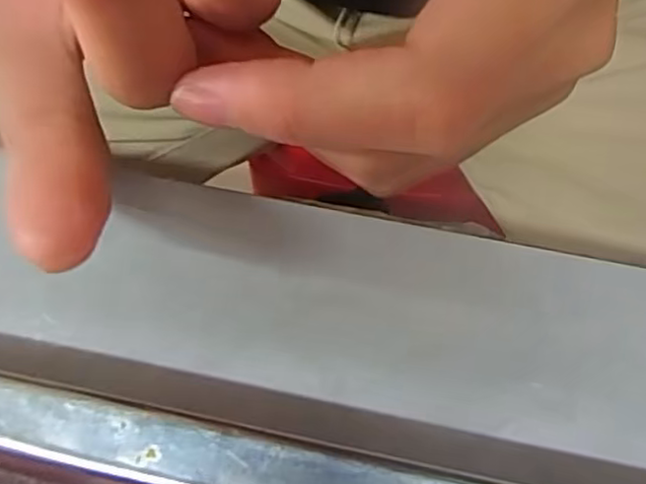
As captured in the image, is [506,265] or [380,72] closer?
[380,72]

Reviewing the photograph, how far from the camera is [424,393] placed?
0.119 meters

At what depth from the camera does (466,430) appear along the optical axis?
117 mm

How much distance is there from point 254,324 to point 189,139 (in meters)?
0.280

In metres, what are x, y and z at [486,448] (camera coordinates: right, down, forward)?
(0.030, 0.037, 0.116)

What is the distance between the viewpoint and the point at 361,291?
0.127 metres

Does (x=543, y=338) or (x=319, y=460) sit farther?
(x=543, y=338)

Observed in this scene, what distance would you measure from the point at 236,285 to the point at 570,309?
0.065 metres

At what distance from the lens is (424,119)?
94 millimetres

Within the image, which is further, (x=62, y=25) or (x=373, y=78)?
(x=62, y=25)

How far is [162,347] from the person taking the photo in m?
0.129

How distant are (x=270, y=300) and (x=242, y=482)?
0.039 m

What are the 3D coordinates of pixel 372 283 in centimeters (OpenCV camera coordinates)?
(1.0, 0.8, 12.7)

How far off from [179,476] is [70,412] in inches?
0.78

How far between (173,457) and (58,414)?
0.063 feet

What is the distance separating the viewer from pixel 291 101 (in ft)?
0.326

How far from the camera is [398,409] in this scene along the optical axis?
0.119 meters

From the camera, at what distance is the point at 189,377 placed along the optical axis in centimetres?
12.6

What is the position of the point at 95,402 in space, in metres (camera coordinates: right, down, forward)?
(-0.034, 0.025, 0.106)

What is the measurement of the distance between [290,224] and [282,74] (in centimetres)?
4.0

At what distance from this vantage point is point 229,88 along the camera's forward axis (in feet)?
0.336
